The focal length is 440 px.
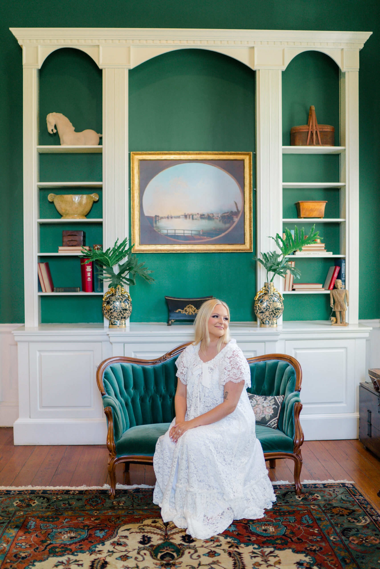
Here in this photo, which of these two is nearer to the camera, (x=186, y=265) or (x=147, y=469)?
(x=147, y=469)

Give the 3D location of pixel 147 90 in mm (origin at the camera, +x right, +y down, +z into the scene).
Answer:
(-411, -1857, 4184)

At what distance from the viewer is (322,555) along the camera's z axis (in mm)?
2193

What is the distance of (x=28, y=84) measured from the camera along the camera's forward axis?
396cm

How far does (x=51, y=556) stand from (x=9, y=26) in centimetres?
437

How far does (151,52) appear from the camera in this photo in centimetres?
396

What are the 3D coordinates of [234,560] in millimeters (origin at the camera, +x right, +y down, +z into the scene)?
(218, 1363, 2156)

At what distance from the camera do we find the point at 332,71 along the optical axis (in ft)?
14.0

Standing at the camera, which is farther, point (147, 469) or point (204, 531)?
point (147, 469)

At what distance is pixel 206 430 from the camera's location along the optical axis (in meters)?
2.52

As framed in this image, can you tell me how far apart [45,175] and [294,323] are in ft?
9.02

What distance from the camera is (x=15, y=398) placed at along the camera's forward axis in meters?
4.24

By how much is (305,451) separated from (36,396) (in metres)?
2.31

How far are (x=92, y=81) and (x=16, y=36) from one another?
73 cm

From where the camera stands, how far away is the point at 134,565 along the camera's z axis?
2.14 metres

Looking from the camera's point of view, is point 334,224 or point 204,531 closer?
point 204,531

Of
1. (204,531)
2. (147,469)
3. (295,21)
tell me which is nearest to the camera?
(204,531)

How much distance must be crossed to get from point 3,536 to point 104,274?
2110 millimetres

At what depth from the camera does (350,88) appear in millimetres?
4066

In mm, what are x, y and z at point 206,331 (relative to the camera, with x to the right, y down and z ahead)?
(106, 295, 2742)

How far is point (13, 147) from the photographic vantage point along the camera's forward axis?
4.19 meters

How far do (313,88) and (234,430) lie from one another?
338 centimetres

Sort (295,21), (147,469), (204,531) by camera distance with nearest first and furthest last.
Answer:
1. (204,531)
2. (147,469)
3. (295,21)
